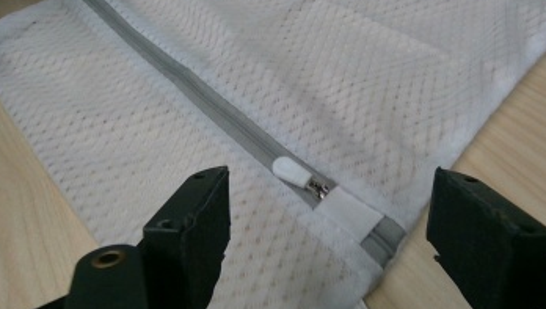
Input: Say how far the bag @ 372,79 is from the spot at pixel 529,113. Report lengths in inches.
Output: Around 3.1 in
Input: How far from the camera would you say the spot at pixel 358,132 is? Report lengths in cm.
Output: Around 16.7 cm
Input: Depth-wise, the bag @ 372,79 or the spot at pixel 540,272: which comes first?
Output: The spot at pixel 540,272
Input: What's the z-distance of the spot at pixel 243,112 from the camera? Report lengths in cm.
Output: Around 18.2 cm
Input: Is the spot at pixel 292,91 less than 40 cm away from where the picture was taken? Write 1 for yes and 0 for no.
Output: 1
